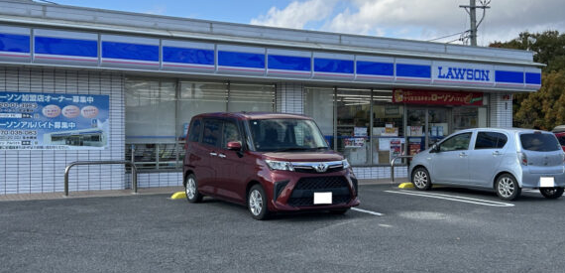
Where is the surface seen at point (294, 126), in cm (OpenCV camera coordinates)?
(21, -17, 962)

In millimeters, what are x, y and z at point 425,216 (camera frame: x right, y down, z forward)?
(2346, 1314, 9139)

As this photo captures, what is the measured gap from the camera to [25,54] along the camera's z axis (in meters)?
11.5

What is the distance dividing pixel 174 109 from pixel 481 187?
7664mm

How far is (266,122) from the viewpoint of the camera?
9481 millimetres

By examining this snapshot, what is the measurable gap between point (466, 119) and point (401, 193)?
729 centimetres

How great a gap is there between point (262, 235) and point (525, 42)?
150 feet

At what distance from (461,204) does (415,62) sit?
21.6ft

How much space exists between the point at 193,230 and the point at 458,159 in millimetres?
6988

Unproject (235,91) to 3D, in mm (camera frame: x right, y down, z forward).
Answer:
(-1288, -1221, 15197)

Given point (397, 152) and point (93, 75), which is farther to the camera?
point (397, 152)

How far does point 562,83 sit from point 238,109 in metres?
33.0

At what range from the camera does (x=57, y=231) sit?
7.71 metres

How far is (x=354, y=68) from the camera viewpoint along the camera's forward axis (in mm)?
15449

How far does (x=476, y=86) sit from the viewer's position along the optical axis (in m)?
17.6

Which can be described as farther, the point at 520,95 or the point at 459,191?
the point at 520,95

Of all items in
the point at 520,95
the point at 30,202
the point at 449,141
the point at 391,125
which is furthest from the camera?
the point at 520,95

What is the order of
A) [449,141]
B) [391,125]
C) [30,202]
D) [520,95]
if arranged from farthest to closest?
[520,95] → [391,125] → [449,141] → [30,202]

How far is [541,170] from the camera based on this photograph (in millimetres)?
11225

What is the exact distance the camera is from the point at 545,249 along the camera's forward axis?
22.0ft

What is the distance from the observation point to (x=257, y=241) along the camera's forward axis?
23.1 feet

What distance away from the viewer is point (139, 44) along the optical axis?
41.5ft

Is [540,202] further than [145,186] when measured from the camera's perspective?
No
